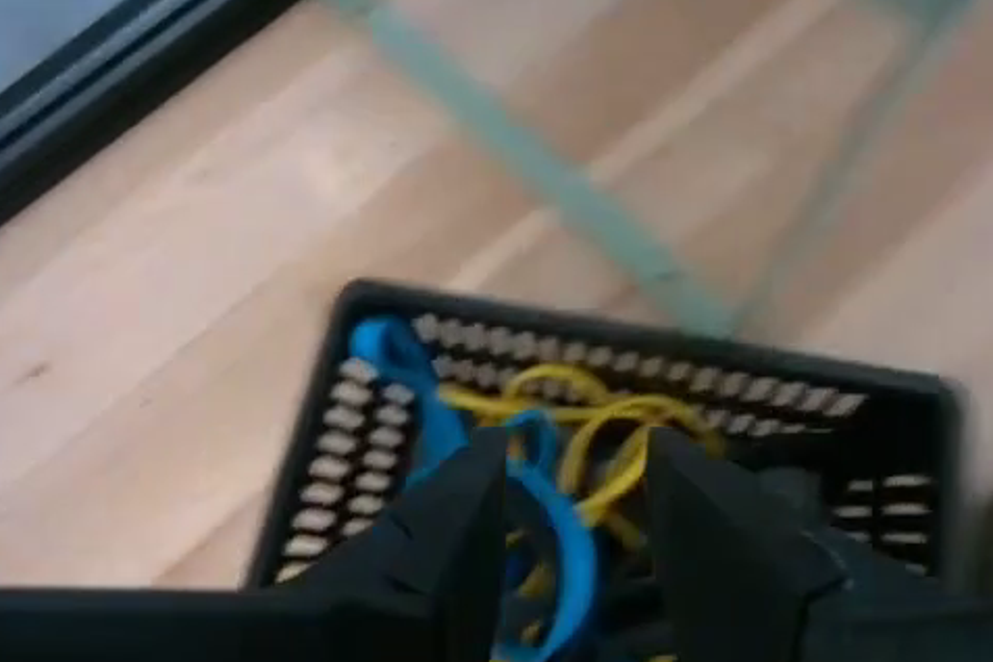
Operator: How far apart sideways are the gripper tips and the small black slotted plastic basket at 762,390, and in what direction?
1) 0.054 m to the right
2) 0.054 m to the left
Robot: 1) 0.054 m to the right
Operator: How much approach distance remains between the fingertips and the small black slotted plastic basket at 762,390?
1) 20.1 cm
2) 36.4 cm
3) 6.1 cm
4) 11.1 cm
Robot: 3) 6.1 cm
